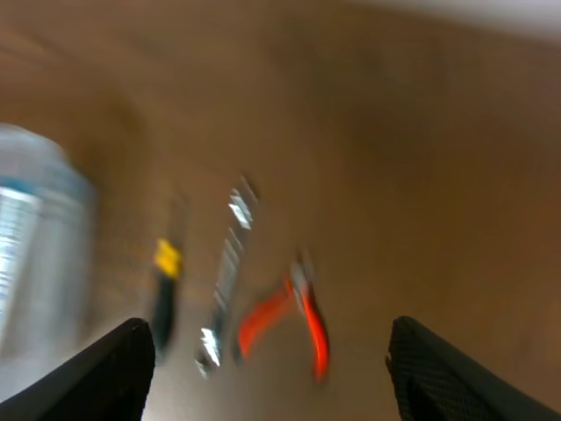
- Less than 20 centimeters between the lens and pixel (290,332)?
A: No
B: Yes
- A
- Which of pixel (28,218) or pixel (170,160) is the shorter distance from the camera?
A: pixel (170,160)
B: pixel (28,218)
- B
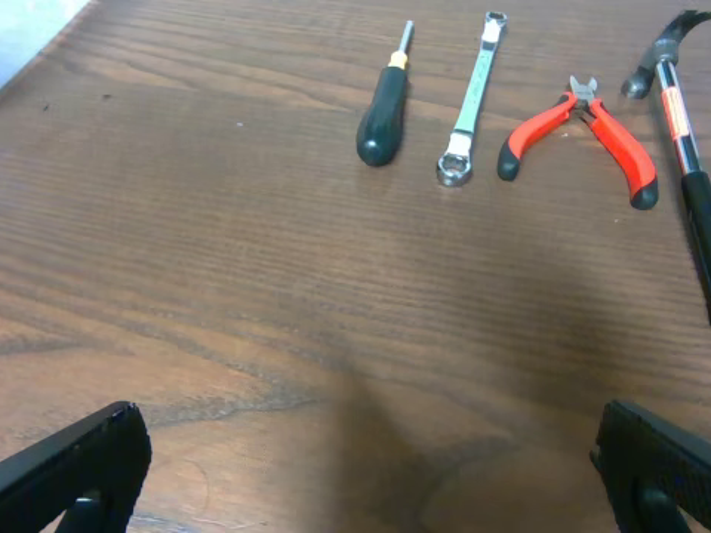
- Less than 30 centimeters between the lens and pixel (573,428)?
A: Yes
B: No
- A
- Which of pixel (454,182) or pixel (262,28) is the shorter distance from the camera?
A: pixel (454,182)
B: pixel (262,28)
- A
